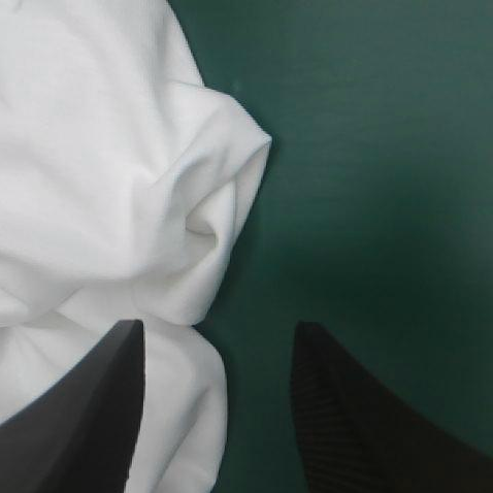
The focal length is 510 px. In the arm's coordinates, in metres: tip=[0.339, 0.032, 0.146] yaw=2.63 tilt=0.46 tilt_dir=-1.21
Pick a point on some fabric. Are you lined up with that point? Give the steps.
Fabric: pixel (70, 181)
Where the gripper would land: (284, 297)
Gap right in the picture ≈ -0.068 m
Gap up in the picture ≈ 0.042 m
Picture right, in the arm's axes = (cos(yaw), sin(yaw)) = (cos(2.63), sin(2.63)) = (-0.872, 0.490)
Picture up, in the arm's axes = (-sin(yaw), cos(yaw)) = (-0.490, -0.872)
Move = gap right × picture right + gap up × picture up = -0.068 × (-0.872, 0.490) + 0.042 × (-0.490, -0.872) = (0.039, -0.070) m
Target = tip + move = (0.339, 0.032) + (0.039, -0.070) = (0.378, -0.038) m
Length of the move = √(0.039² + (-0.070)²) = 0.080 m
Lined up (within 0.02 m)? 0.080 ≥ 0.02, so no
